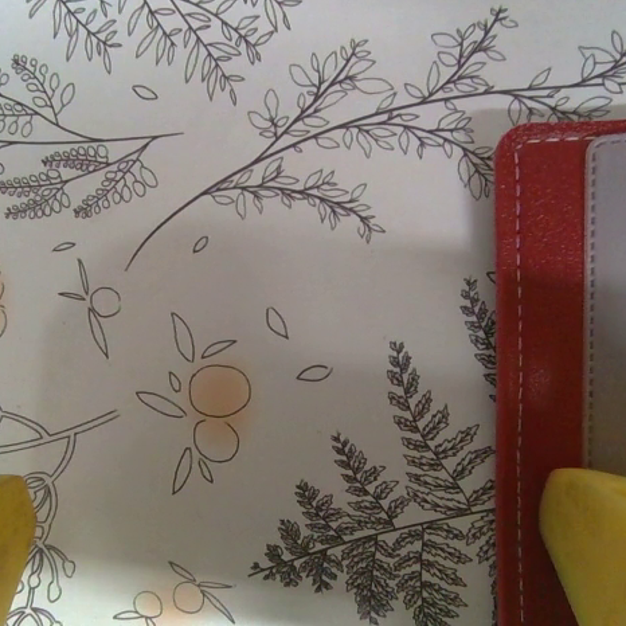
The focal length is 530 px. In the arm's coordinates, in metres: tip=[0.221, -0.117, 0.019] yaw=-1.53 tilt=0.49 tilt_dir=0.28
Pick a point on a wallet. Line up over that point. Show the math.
Wallet: at (602, 199)
Going straight down, the gripper lands at: (295, 479)
Error right in the picture ≈ 0.053 m
Error up in the picture ≈ 0.051 m
Picture right, in the arm's axes = (cos(yaw), sin(yaw)) = (cos(-1.53), sin(-1.53)) = (0.041, -0.999)
Picture up, in the arm's axes = (-sin(yaw), cos(yaw)) = (0.999, 0.041)
Move = error right × picture right + error up × picture up = 0.053 × (0.041, -0.999) + 0.051 × (0.999, 0.041) = (0.053, -0.051) m
Goal = tip + move = (0.221, -0.117) + (0.053, -0.051) = (0.274, -0.168) m
Length of the move = √(0.053² + (-0.051)²) = 0.074 m
Lined up to begin with (within 0.02 m)? 0.074 ≥ 0.02, so no
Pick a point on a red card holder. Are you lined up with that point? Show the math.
Red card holder: at (539, 156)
Going straight down, the gripper lands at: (295, 479)
Error right in the picture ≈ 0.043 m
Error up in the picture ≈ 0.059 m
Picture right, in the arm's axes = (cos(yaw), sin(yaw)) = (cos(-1.53), sin(-1.53)) = (0.041, -0.999)
Picture up, in the arm's axes = (-sin(yaw), cos(yaw)) = (0.999, 0.041)
Move = error right × picture right + error up × picture up = 0.043 × (0.041, -0.999) + 0.059 × (0.999, 0.041) = (0.061, -0.041) m
Goal = tip + move = (0.221, -0.117) + (0.061, -0.041) = (0.282, -0.158) m
Length of the move = √(0.061² + (-0.041)²) = 0.073 m
Lined up (within 0.02 m)? 0.073 ≥ 0.02, so no
